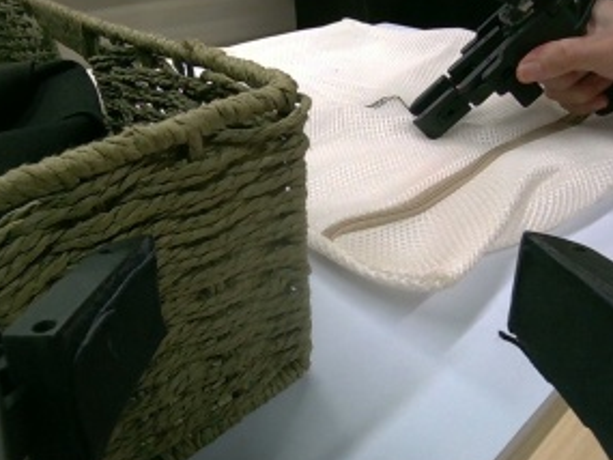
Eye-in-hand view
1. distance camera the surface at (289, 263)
around 15.5 cm
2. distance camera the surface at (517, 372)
around 19.8 cm
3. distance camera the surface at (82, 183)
around 9.4 cm
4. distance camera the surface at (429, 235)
around 26.0 cm
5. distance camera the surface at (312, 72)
around 50.0 cm
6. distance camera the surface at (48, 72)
around 18.8 cm
